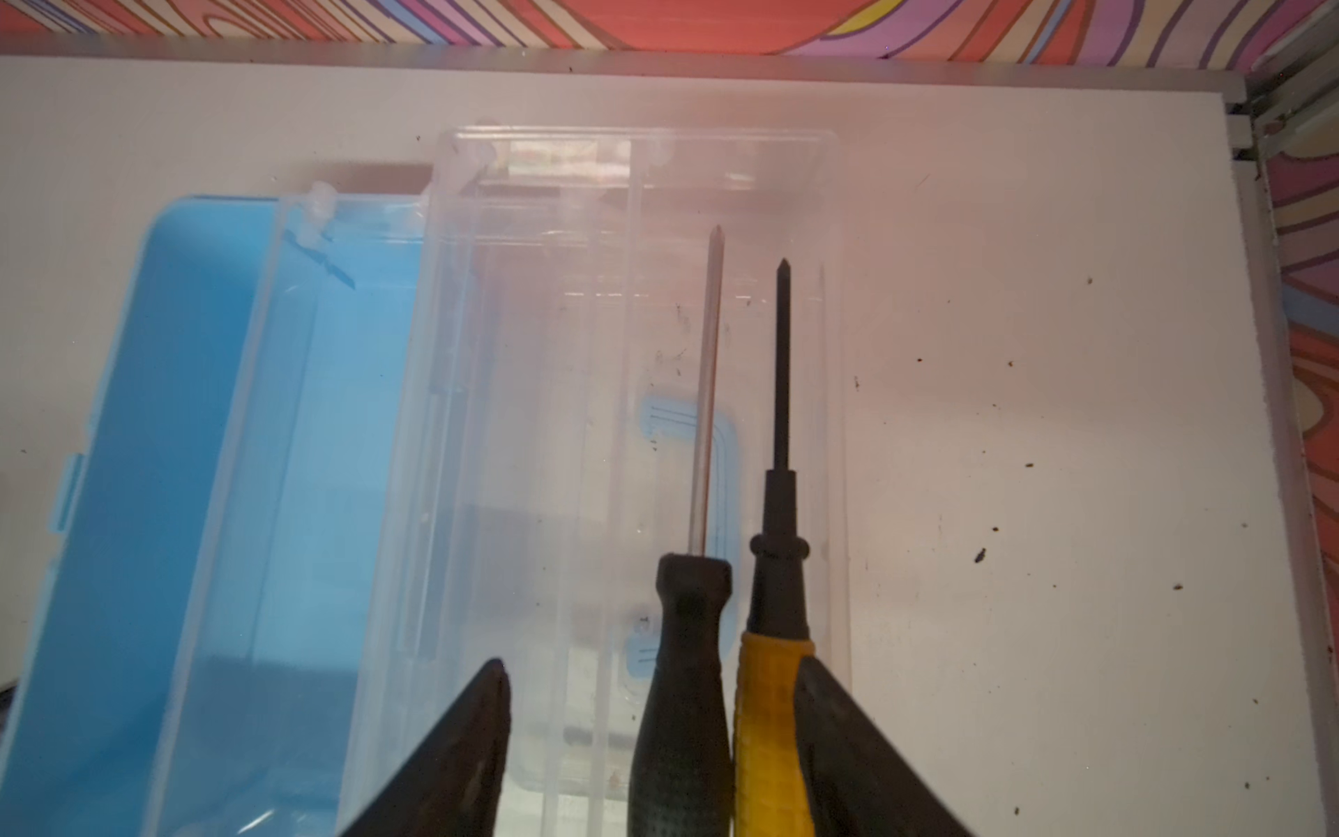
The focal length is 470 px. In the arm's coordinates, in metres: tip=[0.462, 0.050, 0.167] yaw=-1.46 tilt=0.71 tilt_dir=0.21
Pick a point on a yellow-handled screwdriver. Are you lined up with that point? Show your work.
Yellow-handled screwdriver: at (769, 794)
Going straight down, the gripper lands at: (647, 648)
Error right in the image ≈ 0.030 m
Error up in the image ≈ -0.029 m
Image right, in the arm's axes = (cos(yaw), sin(yaw)) = (cos(-1.46), sin(-1.46)) = (0.111, -0.994)
Image up, in the arm's axes = (-sin(yaw), cos(yaw)) = (0.994, 0.111)
Move = error right · image right + error up · image up = 0.030 · (0.111, -0.994) + (-0.029) · (0.994, 0.111) = (-0.025, -0.033) m
Target = tip + move = (0.462, 0.050) + (-0.025, -0.033) = (0.437, 0.017) m
Length of the move = √((-0.025)² + (-0.033)²) = 0.041 m
Lined up (within 0.02 m)? 0.041 ≥ 0.02, so no
